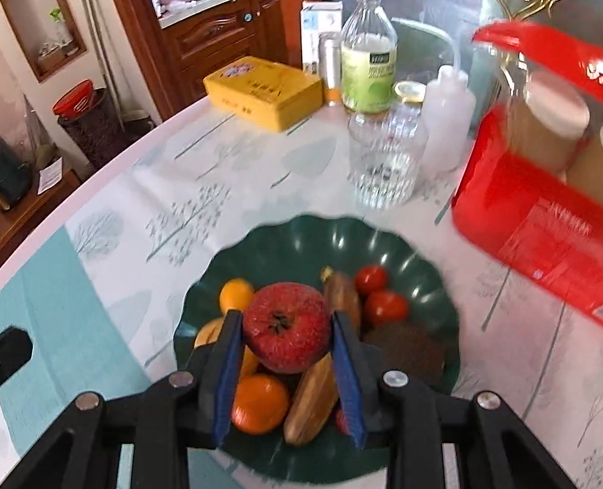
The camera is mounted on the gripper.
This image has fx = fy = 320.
**Question:** Assess if the point at (416, 61) is at a larger distance from the camera than the point at (157, 138). Yes or no?
**Answer:** No

**Question:** depth of the point at (290, 478)
Report lengths in mm.
**Answer:** 188

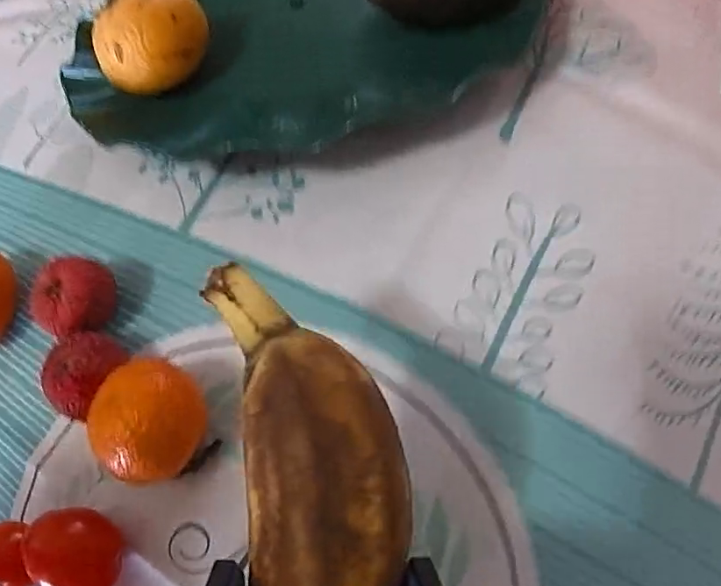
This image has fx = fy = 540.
**Question:** Assess if the point at (423, 532) is at a larger distance from the camera than the point at (528, 20). Yes or no?
**Answer:** No

**Question:** depth of the point at (388, 564)
Report lengths in mm.
**Answer:** 98

